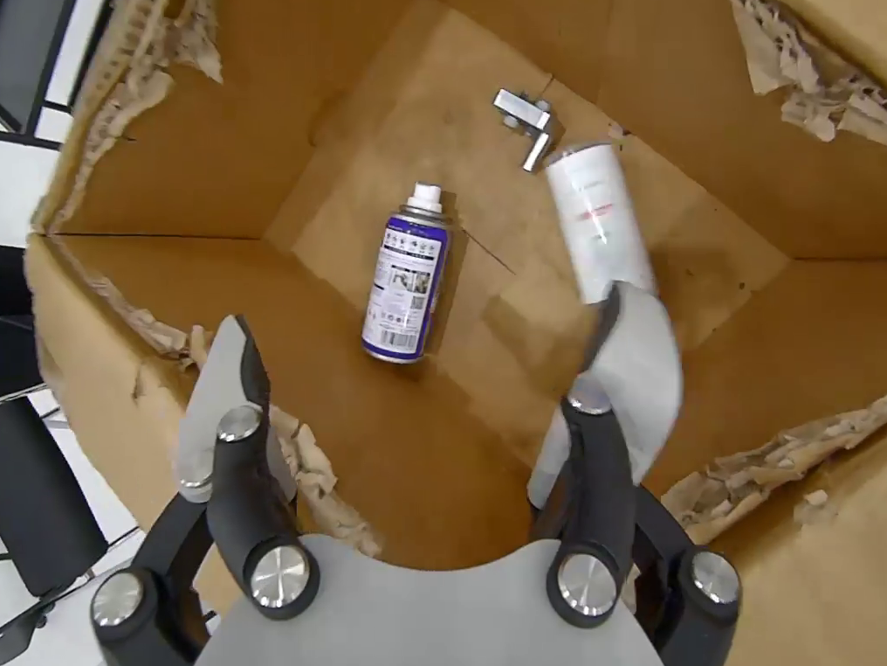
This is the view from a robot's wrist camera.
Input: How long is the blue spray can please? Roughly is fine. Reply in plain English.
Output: Estimated 0.12 meters.
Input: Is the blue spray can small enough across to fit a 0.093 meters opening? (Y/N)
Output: Y
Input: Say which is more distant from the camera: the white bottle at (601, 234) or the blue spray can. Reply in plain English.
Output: the blue spray can
